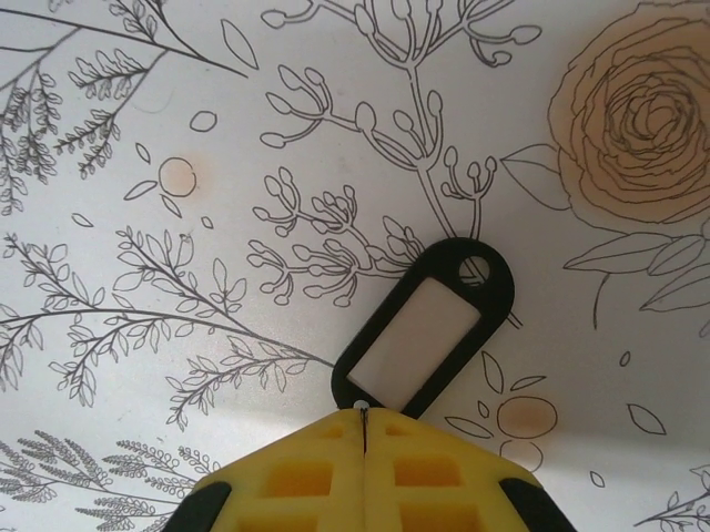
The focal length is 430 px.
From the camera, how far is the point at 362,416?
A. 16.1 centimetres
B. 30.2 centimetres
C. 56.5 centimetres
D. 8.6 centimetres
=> D. 8.6 centimetres
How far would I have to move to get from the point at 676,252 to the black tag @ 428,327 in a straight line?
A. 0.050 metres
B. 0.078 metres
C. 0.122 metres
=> A. 0.050 metres
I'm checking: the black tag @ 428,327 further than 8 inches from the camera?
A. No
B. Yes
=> A. No
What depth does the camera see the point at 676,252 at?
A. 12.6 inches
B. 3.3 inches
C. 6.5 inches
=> B. 3.3 inches
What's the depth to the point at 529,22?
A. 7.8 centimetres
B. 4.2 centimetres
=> A. 7.8 centimetres
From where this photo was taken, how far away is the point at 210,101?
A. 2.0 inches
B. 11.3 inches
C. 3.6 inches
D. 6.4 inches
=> C. 3.6 inches
